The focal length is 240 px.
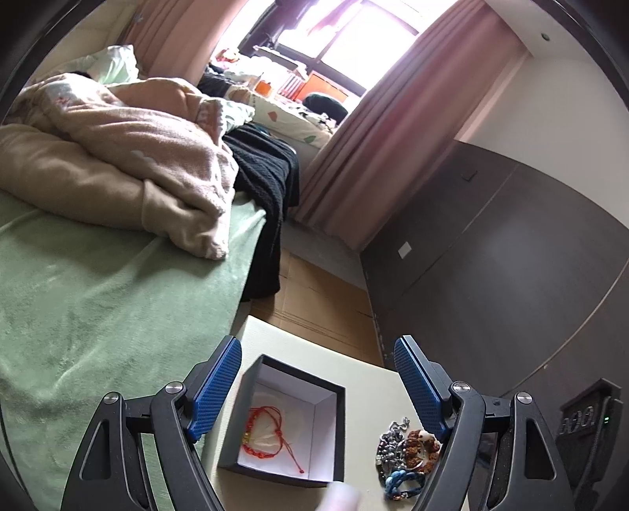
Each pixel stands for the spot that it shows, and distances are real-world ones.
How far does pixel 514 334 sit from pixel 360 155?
1.245 m

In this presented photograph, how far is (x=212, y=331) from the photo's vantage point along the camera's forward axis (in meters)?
0.269

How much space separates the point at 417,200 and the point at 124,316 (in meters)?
1.610

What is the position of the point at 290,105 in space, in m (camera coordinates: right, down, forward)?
(-0.191, -1.249, 1.478)

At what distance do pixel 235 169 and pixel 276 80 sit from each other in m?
1.893

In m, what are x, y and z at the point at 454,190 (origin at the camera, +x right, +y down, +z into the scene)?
(0.778, -0.466, 1.147)

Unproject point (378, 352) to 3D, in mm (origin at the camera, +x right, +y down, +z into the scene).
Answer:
(311, 398, 1138)

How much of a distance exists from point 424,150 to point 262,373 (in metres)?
1.566

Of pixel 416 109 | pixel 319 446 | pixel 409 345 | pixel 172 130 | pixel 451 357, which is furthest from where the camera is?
pixel 416 109

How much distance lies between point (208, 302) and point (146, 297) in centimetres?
8.5

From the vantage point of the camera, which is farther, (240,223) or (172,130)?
(240,223)

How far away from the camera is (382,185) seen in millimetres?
1450

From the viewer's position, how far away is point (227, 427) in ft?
0.584

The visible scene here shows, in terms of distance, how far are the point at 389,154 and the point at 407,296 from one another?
2.849ft

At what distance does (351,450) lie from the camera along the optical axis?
0.242 metres

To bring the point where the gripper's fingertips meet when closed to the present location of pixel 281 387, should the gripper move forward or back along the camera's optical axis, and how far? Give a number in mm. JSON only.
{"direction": "forward", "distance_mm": 116}

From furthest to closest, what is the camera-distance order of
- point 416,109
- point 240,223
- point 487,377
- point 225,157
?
point 416,109 → point 487,377 → point 240,223 → point 225,157

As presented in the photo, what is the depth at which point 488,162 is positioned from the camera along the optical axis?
3.120ft

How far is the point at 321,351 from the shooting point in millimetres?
344

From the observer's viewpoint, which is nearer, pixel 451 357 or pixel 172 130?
pixel 172 130

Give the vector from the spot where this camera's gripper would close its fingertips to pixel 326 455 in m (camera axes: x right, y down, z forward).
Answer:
(0.011, 0.148, 0.061)

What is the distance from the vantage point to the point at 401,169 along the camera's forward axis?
4.513 ft

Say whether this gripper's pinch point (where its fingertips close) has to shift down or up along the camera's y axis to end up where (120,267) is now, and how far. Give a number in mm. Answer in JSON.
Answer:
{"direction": "up", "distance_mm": 41}

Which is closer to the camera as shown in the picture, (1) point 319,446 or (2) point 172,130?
(1) point 319,446

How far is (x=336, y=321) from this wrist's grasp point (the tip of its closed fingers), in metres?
1.032

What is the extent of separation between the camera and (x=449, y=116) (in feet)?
3.745

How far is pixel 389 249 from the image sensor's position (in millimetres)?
1513
